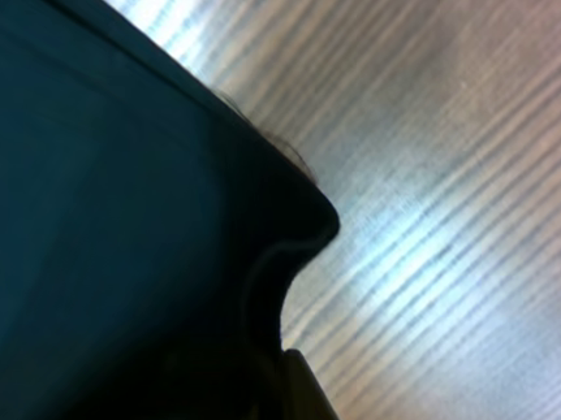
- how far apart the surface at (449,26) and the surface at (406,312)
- I'd say 13.5 cm.
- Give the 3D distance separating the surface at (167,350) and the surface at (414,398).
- 14.3 cm or so.
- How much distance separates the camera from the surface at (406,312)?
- Approximately 21.8 cm.
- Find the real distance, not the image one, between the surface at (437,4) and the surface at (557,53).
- Approximately 5.5 cm.
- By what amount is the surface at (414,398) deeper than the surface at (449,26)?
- Approximately 7.7 cm.
